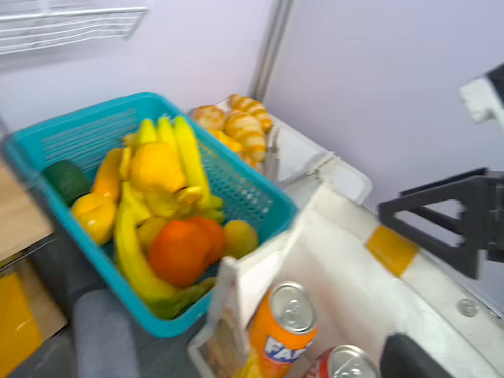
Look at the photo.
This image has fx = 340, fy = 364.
<question>Which piece, left or right, would the orange can at (283, 323) land in if the picture were sliced top to bottom at a point between the orange can at (283, 323) and the orange round toy vegetable at (181, 246)?</question>
<answer>right</answer>
<question>Which side of the orange round toy vegetable at (181, 246), left or right as the camera sees it, would you poke so that it slides closer to the orange can at (283, 323)?</question>
<answer>left</answer>
<question>If a scanner read this picture from top to bottom, which of the orange round toy vegetable at (181, 246) or the orange can at (283, 323) would get scanned last?</question>
<answer>the orange can</answer>
<question>If you scatter-plot the objects' pixel coordinates on matplotlib's default y-up axes without inverting them, which of the orange round toy vegetable at (181, 246) or the orange can at (283, 323) is plotted higher?</question>
<answer>the orange can</answer>
